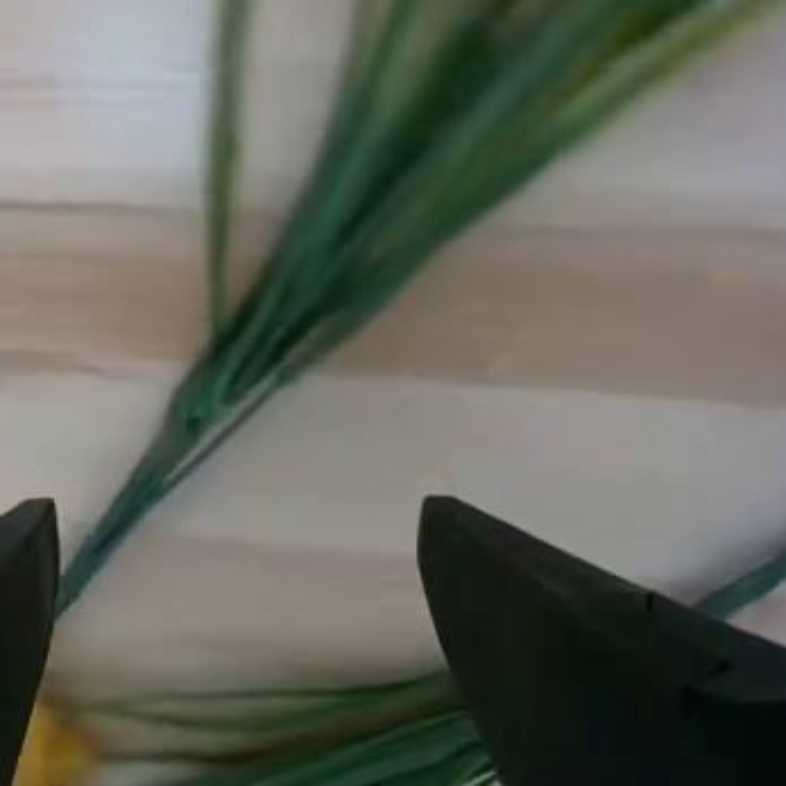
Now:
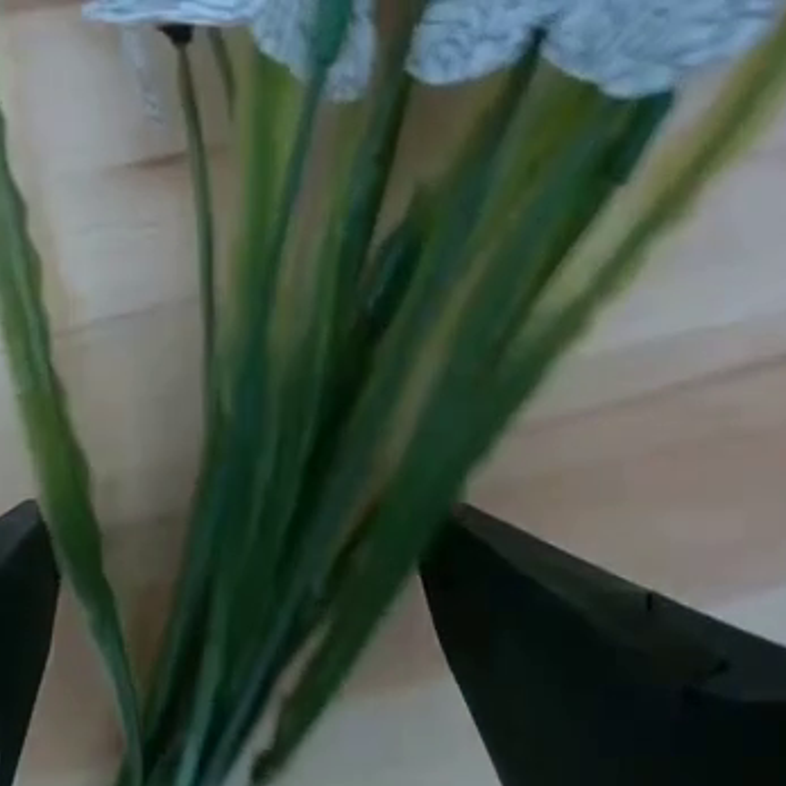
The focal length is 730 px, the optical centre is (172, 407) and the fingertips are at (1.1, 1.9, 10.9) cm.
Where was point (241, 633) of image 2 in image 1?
[295, 284]
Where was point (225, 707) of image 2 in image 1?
[269, 329]
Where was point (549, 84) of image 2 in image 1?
out of view
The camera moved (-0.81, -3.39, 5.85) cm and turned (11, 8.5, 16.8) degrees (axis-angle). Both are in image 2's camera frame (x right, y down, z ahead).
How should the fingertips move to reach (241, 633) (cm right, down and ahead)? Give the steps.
Same point in image 1: (295, 284)
Lens distortion: small
Without the rotation = (295, 284) rotated by (-11, -8.5, -16.8) degrees = (166, 410)
Shift in y = 410 − 633 = -223 px
Pixels from centre = 410 − 407 = 3 px
Depth = (focal length × move down − pixels from centre × move ahead) ÷ shift = (730 × (-3.39) − 3 × 5.85) ÷ (-223) = (-2474.7 − 17.55) ÷ (-223) = -2492.25 ÷ (-223) = 11.2 cm
Right of the camera = (x − centre x) × depth ÷ focal length = (241 − 172) × 11.2 ÷ 730 = 1.1 cm
Down from the camera = (y − centre y) × depth ÷ focal length = (633 − 407) × 11.2 ÷ 730 = 3.5 cm
Offset = (right, down, depth) − fingertips = (1.1, 3.5, 11.2) − (1.1, 1.9, 10.9) = (0.0, 1.6, 0.3) cm
Would the fingertips close on that exact spot? maybe
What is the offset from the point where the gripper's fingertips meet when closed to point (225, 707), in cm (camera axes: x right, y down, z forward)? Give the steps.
Same point in image 1: (269, 329)
Lens distortion: small
Without the rotation = (269, 329) rotated by (-11, -8.5, -16.8) degrees = (155, 459)
Shift in y = 459 − 707 = -248 px
Pixels from centre = 459 − 407 = 52 px
Depth = (focal length × move down − pixels from centre × move ahead) ÷ shift = (730 × (-3.39) − 52 × 5.85) ÷ (-248) = (-2474.7 − 304.2) ÷ (-248) = -2778.9 ÷ (-248) = 11.2 cm
Right of the camera = (x − centre x) × depth ÷ focal length = (225 − 172) × 11.2 ÷ 730 = 0.8 cm
Down from the camera = (y − centre y) × depth ÷ focal length = (707 − 407) × 11.2 ÷ 730 = 4.6 cm
Offset = (right, down, depth) − fingertips = (0.8, 4.6, 11.2) − (1.1, 1.9, 10.9) = (-0.3, 2.7, 0.3) cm
Would the fingertips close on that exact spot? no
